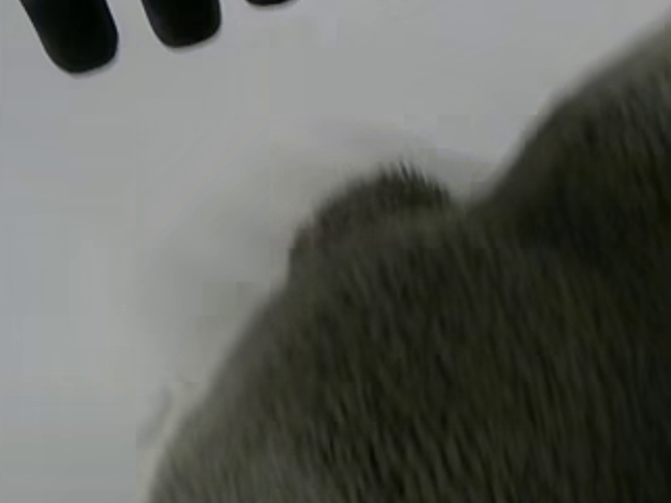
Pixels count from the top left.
Looking at this photo, what's the depth of the spot at (x=134, y=274)?
[A] 29.0 inches [B] 15.1 inches
B
Looking at this photo, what's the depth of the spot at (x=552, y=65)?
[A] 10.0 inches [B] 14.1 inches [C] 7.1 inches
B
Looking at this photo, what's the depth of the spot at (x=107, y=101)?
[A] 30.9 inches [B] 5.8 inches [C] 10.1 inches [D] 17.7 inches
D
Looking at this photo, what's the depth of the spot at (x=34, y=86)?
[A] 19.0 inches [B] 61.8 inches [C] 111.5 inches [D] 34.2 inches
A
Looking at this photo, what's the depth of the spot at (x=444, y=51)?
[A] 15.1 inches [B] 9.1 inches [C] 5.5 inches
A
